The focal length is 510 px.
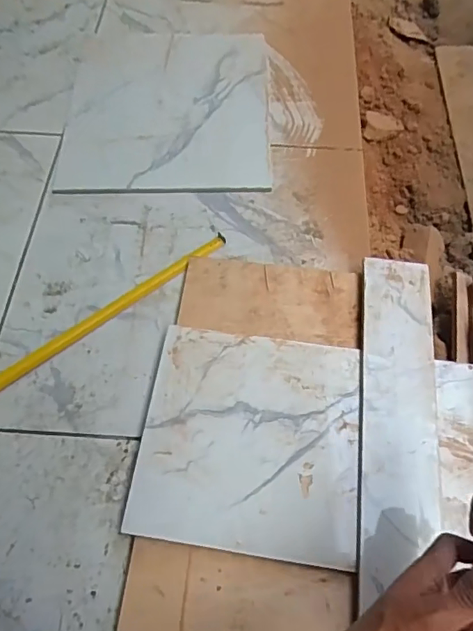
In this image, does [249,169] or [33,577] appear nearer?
[33,577]

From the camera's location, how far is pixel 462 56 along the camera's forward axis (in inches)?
46.88

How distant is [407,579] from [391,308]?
360 millimetres

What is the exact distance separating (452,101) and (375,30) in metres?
0.27

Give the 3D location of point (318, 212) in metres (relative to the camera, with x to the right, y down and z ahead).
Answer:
(0.127, -0.160, 0.784)

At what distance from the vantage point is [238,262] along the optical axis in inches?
27.92

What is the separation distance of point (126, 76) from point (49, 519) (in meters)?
0.76

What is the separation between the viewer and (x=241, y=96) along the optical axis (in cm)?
88.9

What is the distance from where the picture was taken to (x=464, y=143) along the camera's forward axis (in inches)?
41.40

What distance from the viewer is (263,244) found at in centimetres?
75.1

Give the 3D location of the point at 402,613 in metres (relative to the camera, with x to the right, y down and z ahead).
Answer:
(0.110, 0.197, 0.336)

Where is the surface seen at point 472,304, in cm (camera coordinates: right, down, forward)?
(33.8, -1.6, 72.5)

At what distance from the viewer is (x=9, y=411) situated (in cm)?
62.4

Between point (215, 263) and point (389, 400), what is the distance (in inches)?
11.52

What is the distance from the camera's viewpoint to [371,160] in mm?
954

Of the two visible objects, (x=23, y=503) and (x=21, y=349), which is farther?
(x=21, y=349)

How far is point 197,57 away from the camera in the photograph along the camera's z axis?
944 mm

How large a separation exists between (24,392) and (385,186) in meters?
0.70

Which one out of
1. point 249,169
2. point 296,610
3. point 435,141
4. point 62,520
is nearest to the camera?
point 296,610

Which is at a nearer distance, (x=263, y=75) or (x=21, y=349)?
(x=21, y=349)

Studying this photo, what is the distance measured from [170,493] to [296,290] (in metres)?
0.31

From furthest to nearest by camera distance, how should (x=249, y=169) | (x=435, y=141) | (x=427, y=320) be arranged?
1. (x=435, y=141)
2. (x=249, y=169)
3. (x=427, y=320)

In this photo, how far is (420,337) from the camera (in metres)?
0.64
